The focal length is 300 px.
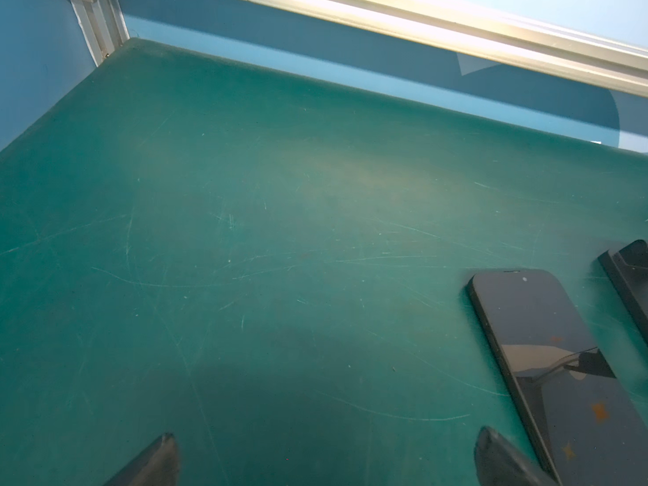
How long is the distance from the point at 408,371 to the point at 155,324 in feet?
0.462

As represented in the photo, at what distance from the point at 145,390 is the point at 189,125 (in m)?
0.207

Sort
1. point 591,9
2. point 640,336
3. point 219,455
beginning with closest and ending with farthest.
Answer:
1. point 219,455
2. point 640,336
3. point 591,9

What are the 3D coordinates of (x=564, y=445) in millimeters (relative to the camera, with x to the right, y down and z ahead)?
(126, 99, 147)

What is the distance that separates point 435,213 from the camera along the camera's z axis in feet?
0.801

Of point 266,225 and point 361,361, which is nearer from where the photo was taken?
point 361,361

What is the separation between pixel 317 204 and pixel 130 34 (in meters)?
0.319

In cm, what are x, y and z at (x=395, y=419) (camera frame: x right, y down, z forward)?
(3.7, 8.5, 14.7)

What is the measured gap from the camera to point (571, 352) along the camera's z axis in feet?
0.596

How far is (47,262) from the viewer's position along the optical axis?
0.170 metres

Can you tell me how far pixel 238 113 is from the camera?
28.6 cm

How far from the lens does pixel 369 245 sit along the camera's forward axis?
0.213 metres

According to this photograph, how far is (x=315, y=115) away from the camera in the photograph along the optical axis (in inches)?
11.92

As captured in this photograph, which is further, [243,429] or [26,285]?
[26,285]

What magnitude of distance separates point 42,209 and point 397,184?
25.3cm

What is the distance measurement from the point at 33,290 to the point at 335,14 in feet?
1.014

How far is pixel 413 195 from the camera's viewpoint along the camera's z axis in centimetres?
25.3

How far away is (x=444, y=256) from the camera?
21.8cm

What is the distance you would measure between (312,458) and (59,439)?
4.29 inches

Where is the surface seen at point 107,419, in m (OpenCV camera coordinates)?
(-0.097, 0.074, 0.129)

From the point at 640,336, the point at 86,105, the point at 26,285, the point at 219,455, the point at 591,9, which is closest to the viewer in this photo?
the point at 219,455

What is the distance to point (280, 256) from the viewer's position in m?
0.196

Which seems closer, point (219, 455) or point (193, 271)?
point (219, 455)
